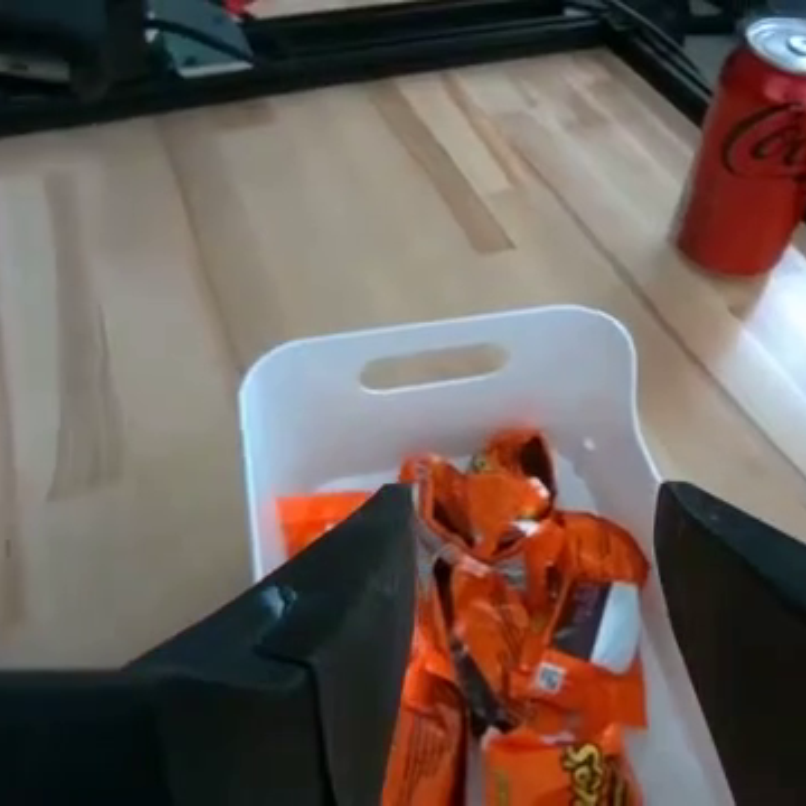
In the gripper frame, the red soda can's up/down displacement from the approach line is 46 mm up.
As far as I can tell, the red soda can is 347 mm from the camera.
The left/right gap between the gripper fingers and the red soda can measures 123 mm right.
